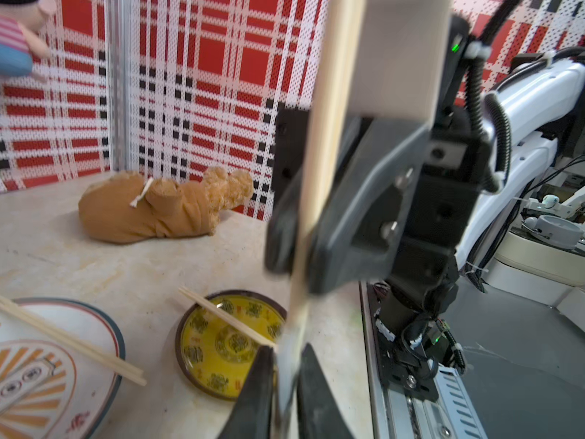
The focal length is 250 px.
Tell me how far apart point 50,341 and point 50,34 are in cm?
59.9

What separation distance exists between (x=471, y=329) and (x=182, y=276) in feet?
1.707

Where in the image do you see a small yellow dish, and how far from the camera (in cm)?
[208, 353], 28.4 cm

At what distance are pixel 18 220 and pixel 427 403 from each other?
66.8 centimetres

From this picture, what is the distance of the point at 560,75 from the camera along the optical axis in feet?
0.908

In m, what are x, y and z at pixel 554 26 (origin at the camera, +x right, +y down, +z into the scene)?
(0.503, -0.350, 0.494)

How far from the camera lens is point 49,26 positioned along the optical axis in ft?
1.597

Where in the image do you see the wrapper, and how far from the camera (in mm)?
(284, 379), 76 mm

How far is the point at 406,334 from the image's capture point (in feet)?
1.173

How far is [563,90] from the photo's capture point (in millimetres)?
280

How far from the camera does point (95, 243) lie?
0.398 metres

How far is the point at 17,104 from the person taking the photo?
1.563ft

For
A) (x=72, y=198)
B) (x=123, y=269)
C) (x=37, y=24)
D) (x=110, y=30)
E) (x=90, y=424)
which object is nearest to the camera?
(x=90, y=424)

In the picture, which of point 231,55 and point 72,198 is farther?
point 231,55

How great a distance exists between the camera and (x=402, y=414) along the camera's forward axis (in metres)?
0.290

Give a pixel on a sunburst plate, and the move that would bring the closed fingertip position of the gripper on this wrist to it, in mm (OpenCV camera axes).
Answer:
[95,372], offset (-186, 88, 134)

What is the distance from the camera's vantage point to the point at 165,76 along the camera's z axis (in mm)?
647

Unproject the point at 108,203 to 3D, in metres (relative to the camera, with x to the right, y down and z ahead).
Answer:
(-0.294, -0.023, 0.379)

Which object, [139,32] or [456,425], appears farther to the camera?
[139,32]

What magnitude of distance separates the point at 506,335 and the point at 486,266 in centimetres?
19.8
